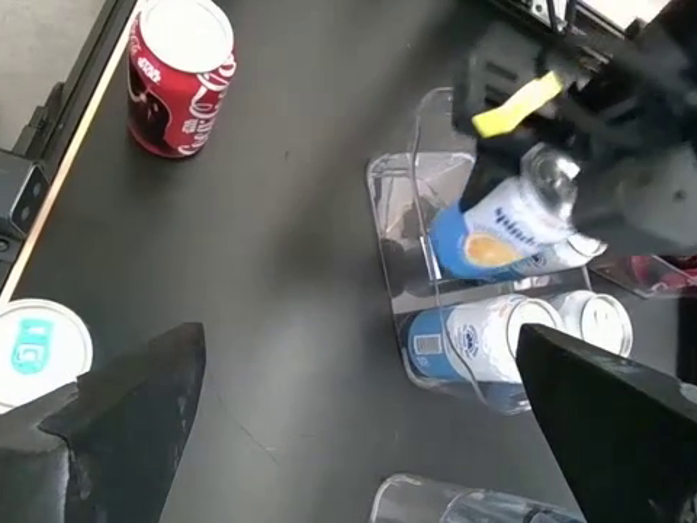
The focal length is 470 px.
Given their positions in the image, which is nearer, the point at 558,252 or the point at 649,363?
the point at 558,252

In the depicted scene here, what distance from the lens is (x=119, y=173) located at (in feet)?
1.189

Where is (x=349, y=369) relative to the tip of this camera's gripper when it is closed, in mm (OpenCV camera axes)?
(-2, 77, 309)

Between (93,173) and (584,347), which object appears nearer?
(584,347)

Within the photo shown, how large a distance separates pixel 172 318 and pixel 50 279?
0.091 meters

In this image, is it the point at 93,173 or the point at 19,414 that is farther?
the point at 93,173

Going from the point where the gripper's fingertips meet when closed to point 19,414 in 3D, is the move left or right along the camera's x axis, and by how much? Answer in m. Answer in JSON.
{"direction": "left", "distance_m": 0.047}

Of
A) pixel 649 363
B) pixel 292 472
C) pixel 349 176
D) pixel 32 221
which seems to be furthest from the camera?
pixel 649 363

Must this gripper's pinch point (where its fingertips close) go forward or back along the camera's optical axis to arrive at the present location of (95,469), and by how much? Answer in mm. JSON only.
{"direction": "back", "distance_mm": 49}

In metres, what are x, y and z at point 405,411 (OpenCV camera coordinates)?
(0.051, 0.138, 0.436)

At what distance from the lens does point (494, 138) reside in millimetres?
282

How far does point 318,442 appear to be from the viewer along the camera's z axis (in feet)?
1.291

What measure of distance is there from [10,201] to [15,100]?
1.031m

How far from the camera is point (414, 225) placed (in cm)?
47.1

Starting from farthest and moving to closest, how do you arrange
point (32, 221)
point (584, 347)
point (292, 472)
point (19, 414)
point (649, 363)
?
1. point (649, 363)
2. point (292, 472)
3. point (32, 221)
4. point (584, 347)
5. point (19, 414)

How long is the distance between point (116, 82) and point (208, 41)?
14.5cm

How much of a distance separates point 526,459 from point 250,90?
0.452m

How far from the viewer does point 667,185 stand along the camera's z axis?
24.4 cm

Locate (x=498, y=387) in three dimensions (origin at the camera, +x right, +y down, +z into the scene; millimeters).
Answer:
(110, 93, 357)

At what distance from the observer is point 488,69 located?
0.282 m

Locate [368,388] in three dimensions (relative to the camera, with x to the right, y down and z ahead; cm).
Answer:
(1.6, 11.4, 42.3)

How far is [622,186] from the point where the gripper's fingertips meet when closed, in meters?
0.201

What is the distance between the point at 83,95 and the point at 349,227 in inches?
9.84

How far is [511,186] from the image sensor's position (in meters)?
0.311

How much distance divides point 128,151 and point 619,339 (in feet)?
1.385

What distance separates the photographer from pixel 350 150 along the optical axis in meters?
0.466

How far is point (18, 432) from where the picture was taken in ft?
0.183
